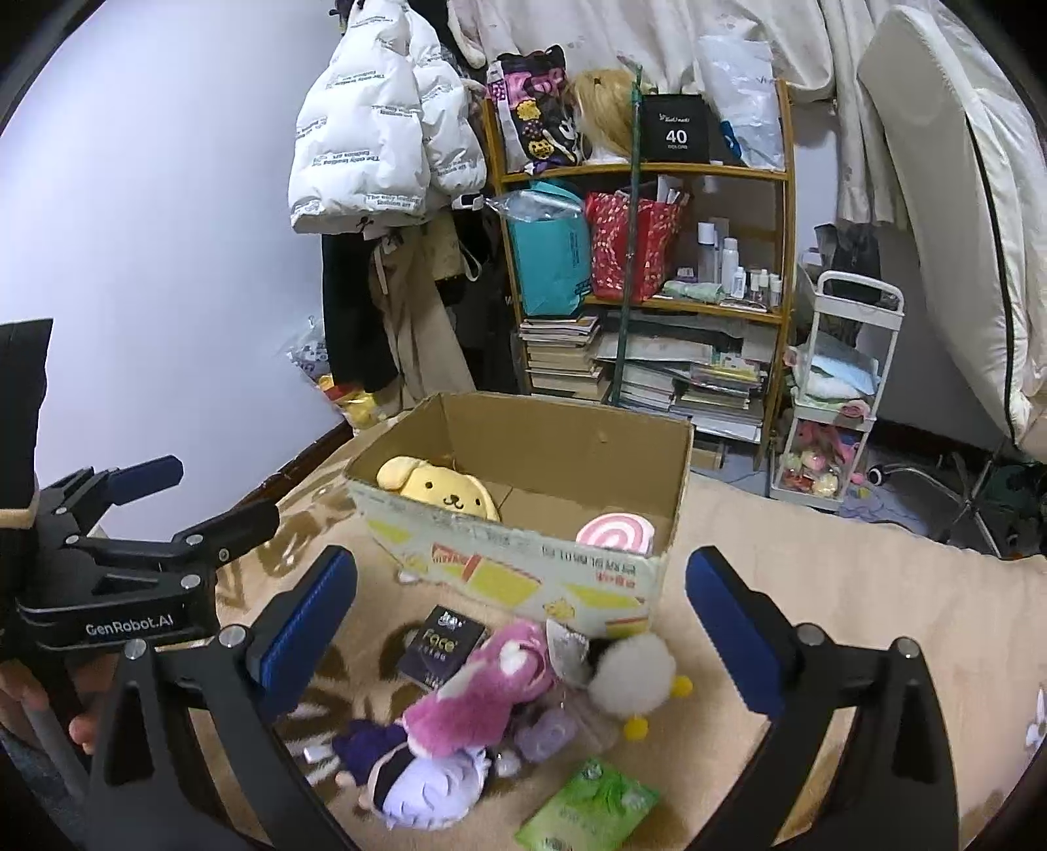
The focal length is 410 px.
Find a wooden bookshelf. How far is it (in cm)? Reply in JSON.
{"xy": [707, 310], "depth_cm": 82.1}
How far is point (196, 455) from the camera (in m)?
0.889
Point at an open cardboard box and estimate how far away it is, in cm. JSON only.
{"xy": [524, 570], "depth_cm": 25.2}
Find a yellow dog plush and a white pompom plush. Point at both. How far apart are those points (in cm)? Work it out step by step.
Yellow dog plush: at (445, 495), depth ≈ 33.6 cm
White pompom plush: at (632, 675), depth ≈ 20.7 cm
Offset in the image plane ≈ 16.1 cm
Depth offset = 33.6 - 20.7 = 12.9 cm
Straight-line distance = √(offset in the image plane² + depth offset²) = √(16.1² + 12.9²) = 20.6 cm
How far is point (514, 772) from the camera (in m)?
0.194
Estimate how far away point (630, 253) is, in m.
0.767
